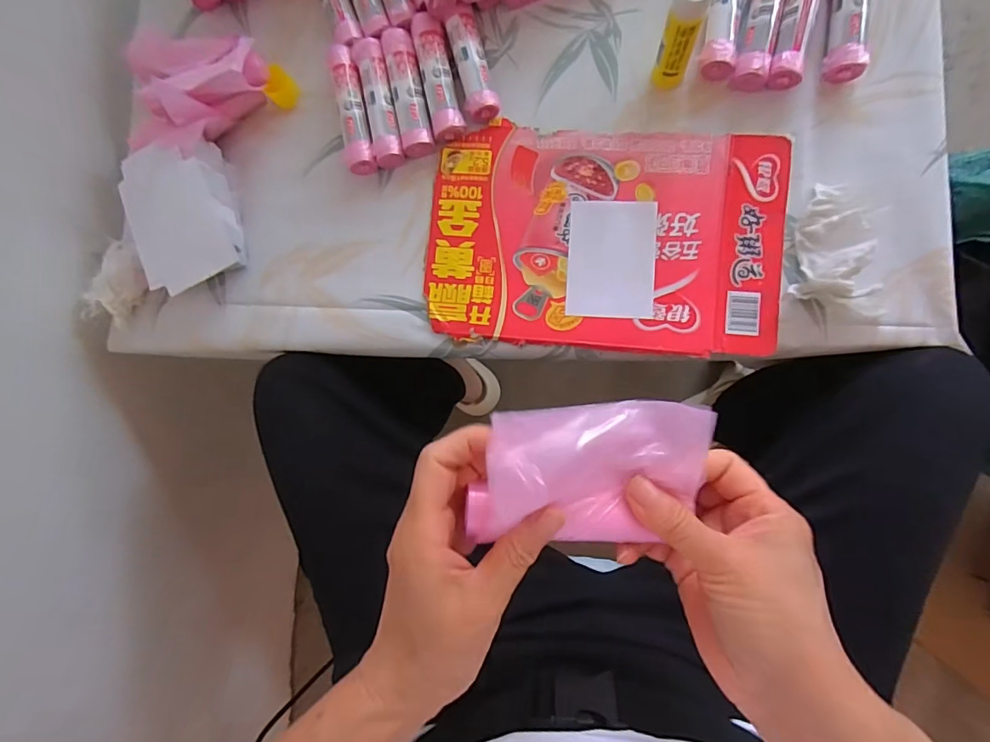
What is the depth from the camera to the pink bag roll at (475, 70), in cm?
46.9
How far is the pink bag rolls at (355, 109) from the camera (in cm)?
48.3
